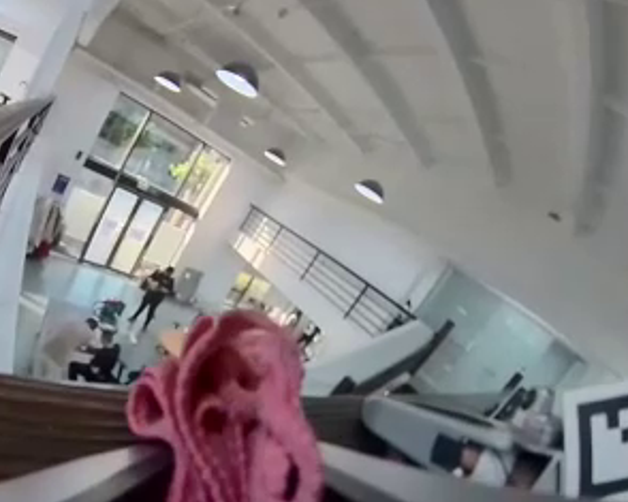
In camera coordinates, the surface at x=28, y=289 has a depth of 4.43 m.
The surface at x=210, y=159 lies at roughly 7.96 m from the camera.
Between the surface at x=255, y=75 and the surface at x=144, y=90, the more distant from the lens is the surface at x=144, y=90.
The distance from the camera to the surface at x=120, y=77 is 5.40 m.
